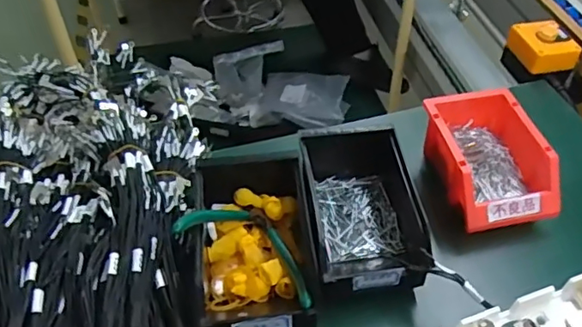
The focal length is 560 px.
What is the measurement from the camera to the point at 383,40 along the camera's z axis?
1.825 metres

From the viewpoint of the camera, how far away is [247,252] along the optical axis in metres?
0.546

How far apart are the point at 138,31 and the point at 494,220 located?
220.4 cm

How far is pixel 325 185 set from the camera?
63.2 centimetres

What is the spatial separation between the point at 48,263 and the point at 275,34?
6.009ft

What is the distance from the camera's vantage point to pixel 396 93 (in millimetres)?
1636

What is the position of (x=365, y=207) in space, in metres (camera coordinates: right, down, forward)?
(0.082, 0.048, 0.610)

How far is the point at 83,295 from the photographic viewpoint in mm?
486

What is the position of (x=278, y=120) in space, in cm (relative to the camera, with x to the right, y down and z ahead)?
(-3.5, -12.6, 164.0)

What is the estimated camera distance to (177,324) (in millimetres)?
477

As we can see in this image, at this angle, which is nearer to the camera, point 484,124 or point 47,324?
point 47,324

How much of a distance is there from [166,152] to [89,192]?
0.093m

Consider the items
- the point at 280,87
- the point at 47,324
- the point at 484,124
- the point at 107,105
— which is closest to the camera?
the point at 47,324

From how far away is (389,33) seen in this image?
1662mm

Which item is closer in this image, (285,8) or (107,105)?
(107,105)

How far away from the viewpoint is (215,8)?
7.987 ft

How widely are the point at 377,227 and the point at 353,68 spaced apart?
1.341 meters

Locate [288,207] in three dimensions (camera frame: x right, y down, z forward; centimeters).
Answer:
(-0.2, 4.5, 57.5)

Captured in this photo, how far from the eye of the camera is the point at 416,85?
61.16 inches

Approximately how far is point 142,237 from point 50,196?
0.137m

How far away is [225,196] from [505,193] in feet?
0.995

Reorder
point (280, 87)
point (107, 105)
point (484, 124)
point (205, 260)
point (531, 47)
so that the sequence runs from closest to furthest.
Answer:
point (205, 260), point (107, 105), point (484, 124), point (531, 47), point (280, 87)

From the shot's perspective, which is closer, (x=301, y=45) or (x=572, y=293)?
(x=572, y=293)
